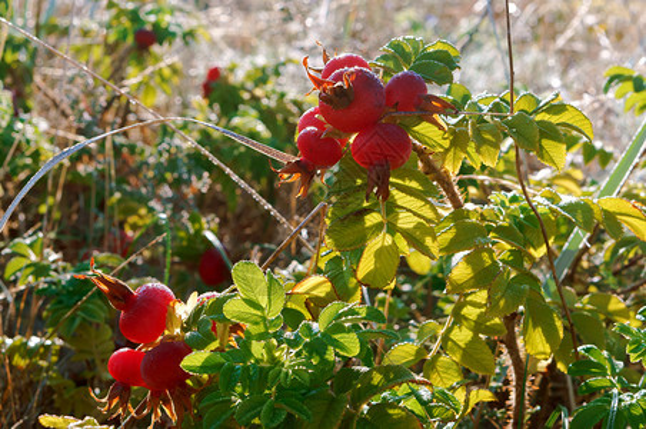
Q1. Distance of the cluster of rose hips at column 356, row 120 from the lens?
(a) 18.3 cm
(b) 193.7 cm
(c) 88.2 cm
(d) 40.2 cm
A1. d

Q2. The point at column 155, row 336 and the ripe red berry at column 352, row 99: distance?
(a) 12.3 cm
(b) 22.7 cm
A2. a

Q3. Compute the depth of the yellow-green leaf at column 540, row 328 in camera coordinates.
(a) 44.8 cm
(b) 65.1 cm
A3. a

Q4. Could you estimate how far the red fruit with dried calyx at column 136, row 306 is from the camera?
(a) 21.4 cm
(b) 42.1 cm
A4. b

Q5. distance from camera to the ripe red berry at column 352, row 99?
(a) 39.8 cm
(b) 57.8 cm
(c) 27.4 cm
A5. a

